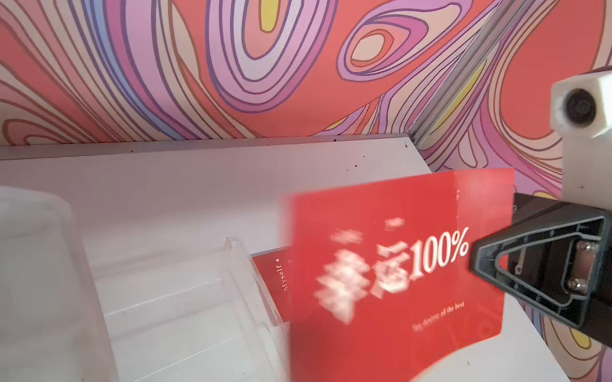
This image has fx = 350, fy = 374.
Can you tell how far the surface at column 406, row 207 is from the camera? (in inches) Leave out the unit.
Answer: 5.8
Quick one: the surface at column 283, row 26 or the surface at column 433, row 125, which is farther out from the camera?
Answer: surface at column 433, row 125
Of the surface at column 571, row 381 and the surface at column 121, row 168, which is a longer way from the camera?
Answer: surface at column 571, row 381
Find the distance between the surface at column 586, row 353 and the camera. (in inches) Leave out the unit.
Answer: 23.0
Depth of the surface at column 554, row 171 from the viewer? (in inches) Leave out the unit.
Answer: 24.0
